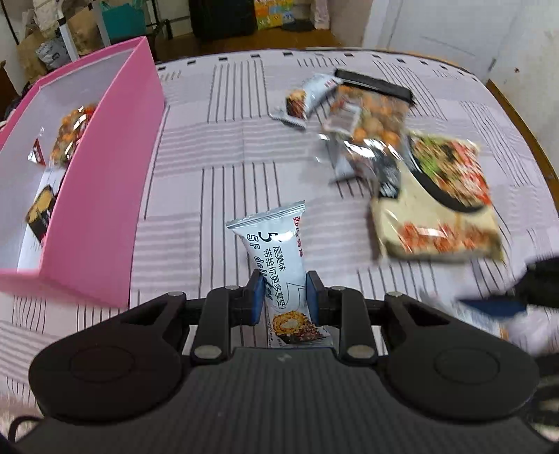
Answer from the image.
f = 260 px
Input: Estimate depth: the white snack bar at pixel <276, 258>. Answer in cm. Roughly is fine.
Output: approximately 14 centimeters
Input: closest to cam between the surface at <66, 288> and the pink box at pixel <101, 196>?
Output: the surface at <66, 288>
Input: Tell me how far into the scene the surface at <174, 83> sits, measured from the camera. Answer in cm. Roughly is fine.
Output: approximately 34 centimeters
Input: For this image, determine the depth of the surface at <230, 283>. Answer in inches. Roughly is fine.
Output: approximately 8 inches
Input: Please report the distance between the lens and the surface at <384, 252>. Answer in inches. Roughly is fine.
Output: approximately 8 inches
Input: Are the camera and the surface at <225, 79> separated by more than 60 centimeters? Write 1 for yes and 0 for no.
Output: 0
